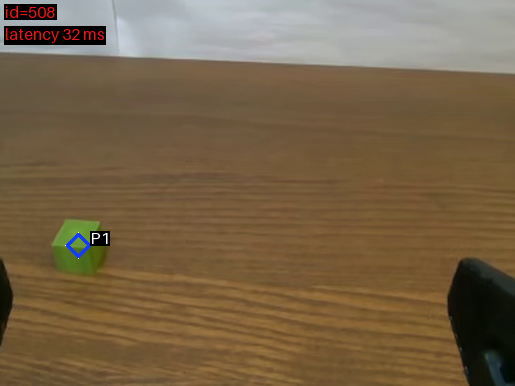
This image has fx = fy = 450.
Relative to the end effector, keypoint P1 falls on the left.
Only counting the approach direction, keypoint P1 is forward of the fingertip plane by 142 mm.
